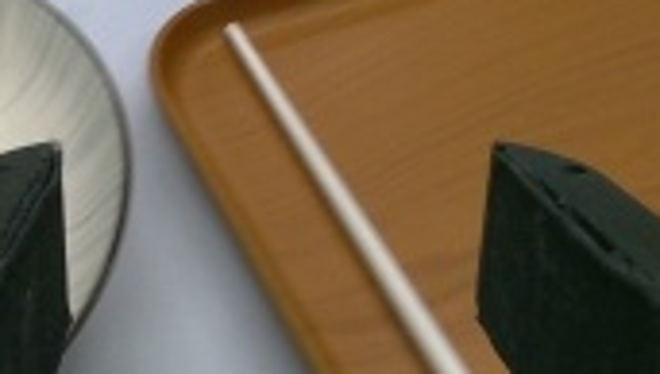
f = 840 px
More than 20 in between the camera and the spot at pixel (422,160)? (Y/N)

N.

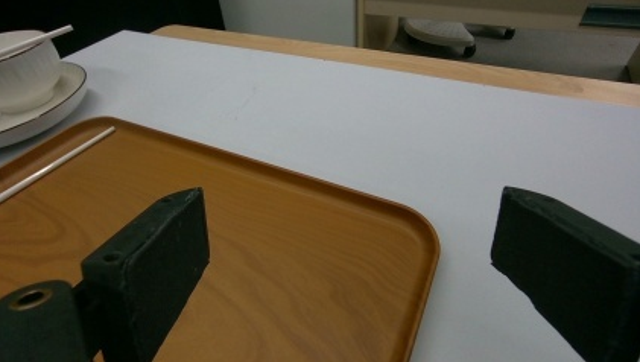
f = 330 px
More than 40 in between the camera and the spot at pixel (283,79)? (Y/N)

N.

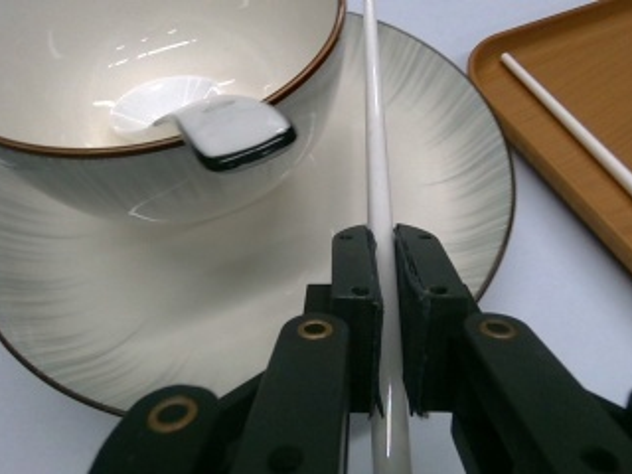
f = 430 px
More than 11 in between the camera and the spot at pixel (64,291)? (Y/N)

N.

